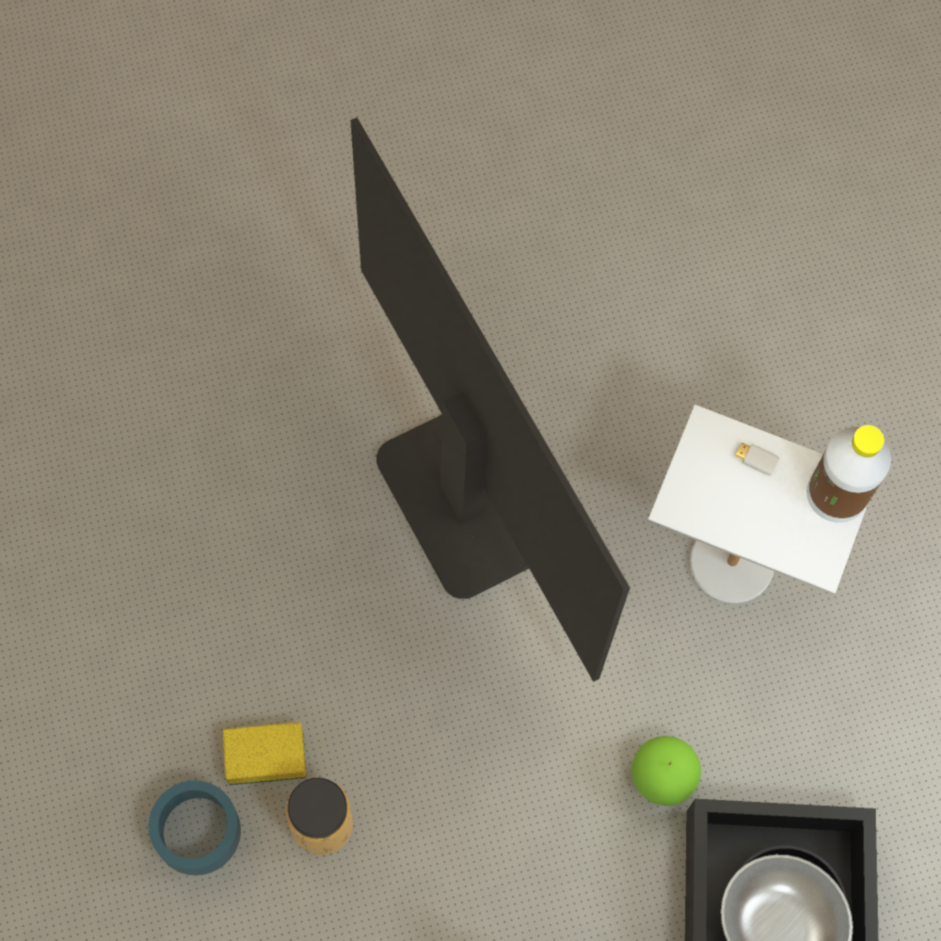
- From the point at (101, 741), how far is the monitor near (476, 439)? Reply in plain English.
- I get 0.57 metres.
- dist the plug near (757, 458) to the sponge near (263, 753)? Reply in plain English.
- Around 0.64 metres, point to point.
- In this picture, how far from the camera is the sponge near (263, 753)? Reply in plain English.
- 2.21 metres.
